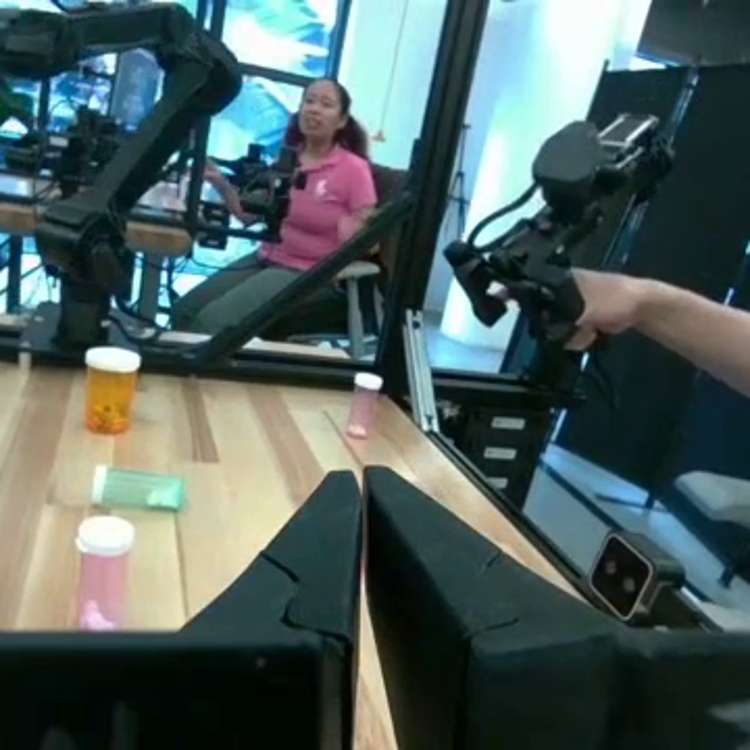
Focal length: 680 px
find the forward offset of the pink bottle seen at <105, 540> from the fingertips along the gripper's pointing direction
19 centimeters more.

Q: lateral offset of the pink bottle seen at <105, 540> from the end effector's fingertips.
Something like 10 centimeters to the left.

